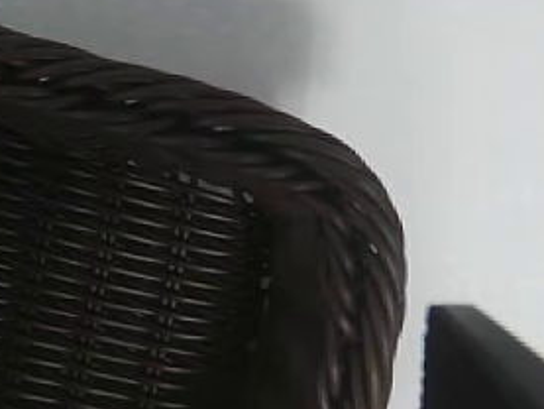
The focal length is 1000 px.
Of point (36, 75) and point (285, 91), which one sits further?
point (285, 91)

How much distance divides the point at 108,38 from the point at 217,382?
0.365 ft

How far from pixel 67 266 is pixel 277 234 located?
6.7 centimetres

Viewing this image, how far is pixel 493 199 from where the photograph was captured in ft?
0.975

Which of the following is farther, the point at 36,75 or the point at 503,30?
the point at 503,30

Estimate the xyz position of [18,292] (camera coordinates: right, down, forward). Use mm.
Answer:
(-80, 28, 313)

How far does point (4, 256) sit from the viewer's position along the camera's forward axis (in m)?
0.314

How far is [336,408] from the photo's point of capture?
206mm

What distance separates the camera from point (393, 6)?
30.1cm

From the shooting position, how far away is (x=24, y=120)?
261 millimetres

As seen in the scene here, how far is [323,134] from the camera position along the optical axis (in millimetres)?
209

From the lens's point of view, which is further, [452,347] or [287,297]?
[287,297]

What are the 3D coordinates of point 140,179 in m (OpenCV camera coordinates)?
(-0.040, -0.007, 0.308)

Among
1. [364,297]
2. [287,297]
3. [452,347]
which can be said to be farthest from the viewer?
[287,297]

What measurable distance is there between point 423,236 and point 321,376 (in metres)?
0.102

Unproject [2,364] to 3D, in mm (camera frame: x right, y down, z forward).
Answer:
(-84, 50, 314)

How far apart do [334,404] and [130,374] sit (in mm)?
117

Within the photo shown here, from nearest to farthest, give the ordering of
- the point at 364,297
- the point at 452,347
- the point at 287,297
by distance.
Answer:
the point at 452,347, the point at 364,297, the point at 287,297

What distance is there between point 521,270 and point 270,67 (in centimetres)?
9.2

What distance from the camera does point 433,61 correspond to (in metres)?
0.300

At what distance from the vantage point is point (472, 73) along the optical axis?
298 mm

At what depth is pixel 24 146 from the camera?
312 millimetres

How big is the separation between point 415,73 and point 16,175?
12.7 cm
